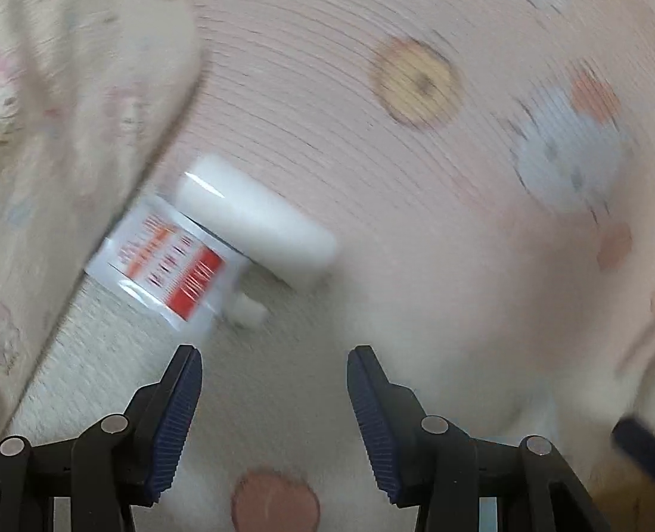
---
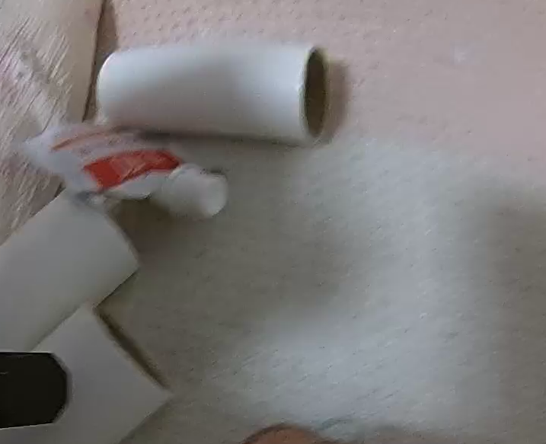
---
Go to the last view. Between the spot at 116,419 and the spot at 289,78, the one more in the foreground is the spot at 116,419.
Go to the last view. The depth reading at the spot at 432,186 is 185 mm.
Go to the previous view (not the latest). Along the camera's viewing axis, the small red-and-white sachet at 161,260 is 188 mm out.
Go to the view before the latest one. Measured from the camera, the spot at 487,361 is 328 mm away.
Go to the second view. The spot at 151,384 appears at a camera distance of 151 mm.
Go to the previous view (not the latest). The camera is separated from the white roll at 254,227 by 214 mm.
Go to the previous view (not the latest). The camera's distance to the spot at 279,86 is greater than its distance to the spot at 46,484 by 178 mm.
